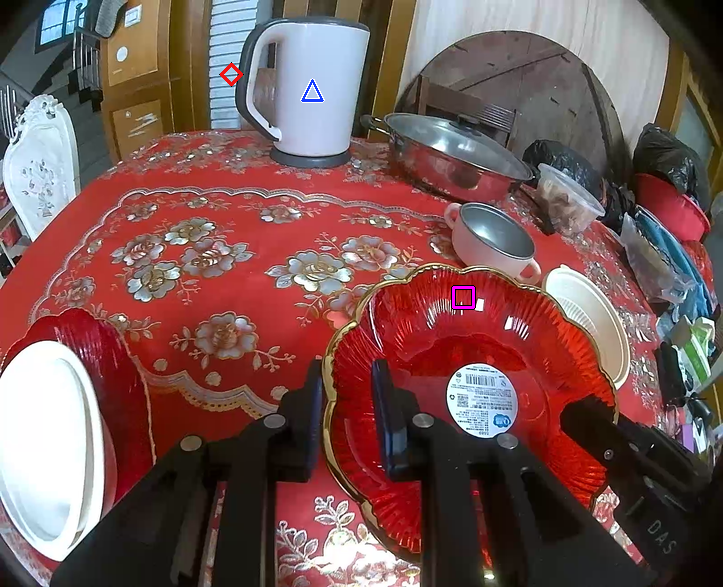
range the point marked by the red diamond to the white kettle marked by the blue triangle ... 74.0 centimeters
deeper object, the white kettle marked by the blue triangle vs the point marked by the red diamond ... the point marked by the red diamond
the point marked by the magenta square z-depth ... 15.6 centimeters
